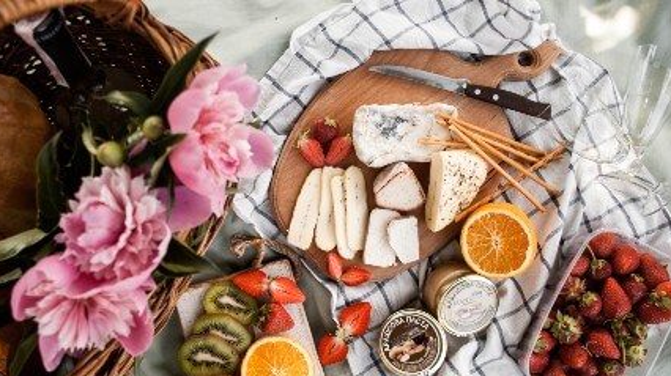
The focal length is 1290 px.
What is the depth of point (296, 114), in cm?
127.7
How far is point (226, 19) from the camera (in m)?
1.283
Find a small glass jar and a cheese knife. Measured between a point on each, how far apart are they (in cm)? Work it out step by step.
Small glass jar: at (460, 299), depth ≈ 125.7 cm
Cheese knife: at (468, 90), depth ≈ 127.0 cm
Difference across the image ≈ 20.6 cm
Depth difference = 127.0 − 125.7 = 1.3 cm
Total distance = √(difference across the image² + depth difference²) = √(20.6² + 1.3²) = 20.6 cm
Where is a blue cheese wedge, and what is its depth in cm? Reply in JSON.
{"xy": [397, 132], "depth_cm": 125.5}
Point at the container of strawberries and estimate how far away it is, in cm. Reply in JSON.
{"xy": [604, 326], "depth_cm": 128.0}
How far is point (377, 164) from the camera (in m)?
1.255
